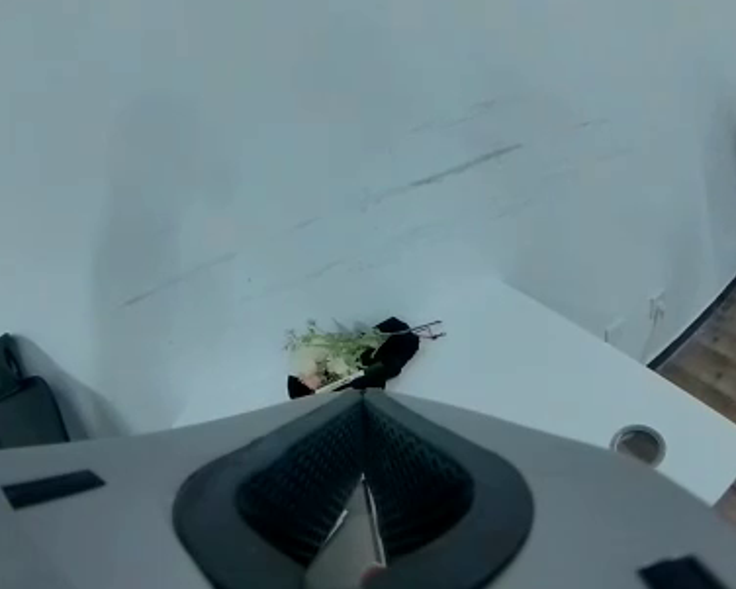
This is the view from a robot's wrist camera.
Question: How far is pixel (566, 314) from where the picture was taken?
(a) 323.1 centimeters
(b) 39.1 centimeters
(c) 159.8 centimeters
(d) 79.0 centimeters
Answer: d

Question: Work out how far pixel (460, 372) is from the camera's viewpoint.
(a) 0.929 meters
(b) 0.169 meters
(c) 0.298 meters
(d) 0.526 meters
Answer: d

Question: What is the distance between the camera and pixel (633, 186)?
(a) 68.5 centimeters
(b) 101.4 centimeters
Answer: a

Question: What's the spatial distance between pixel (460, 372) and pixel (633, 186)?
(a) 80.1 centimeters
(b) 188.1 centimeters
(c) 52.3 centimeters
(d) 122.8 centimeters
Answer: a

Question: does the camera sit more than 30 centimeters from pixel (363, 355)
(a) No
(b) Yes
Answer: b

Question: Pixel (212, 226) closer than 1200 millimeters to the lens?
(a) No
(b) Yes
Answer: b

